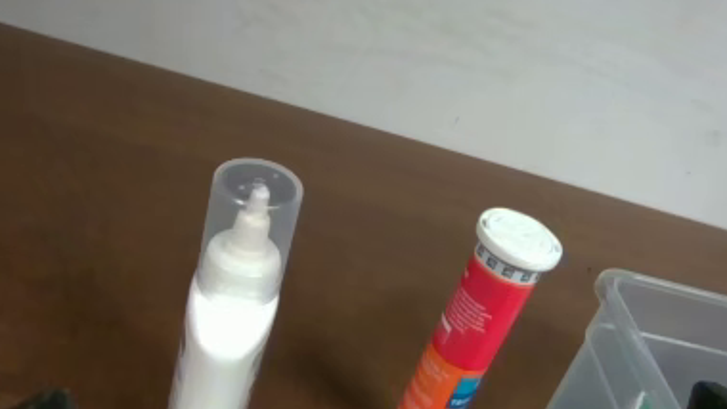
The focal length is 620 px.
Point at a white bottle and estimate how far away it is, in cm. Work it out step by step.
Position in the image: (234, 291)
Edges: (186, 324), (264, 341)
Span in pixels = √((264 − 186)² + (341 − 324)²) = 80 px
Physical span ≈ 2.6 cm
Depth = focal length × physical span / span in pixels = 620 × 2.6 / 80 = 20.1 cm
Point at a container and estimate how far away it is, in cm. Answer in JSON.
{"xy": [676, 335], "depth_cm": 32.7}
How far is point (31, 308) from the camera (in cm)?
30.6
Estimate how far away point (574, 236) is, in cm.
56.9
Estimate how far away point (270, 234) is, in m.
0.204
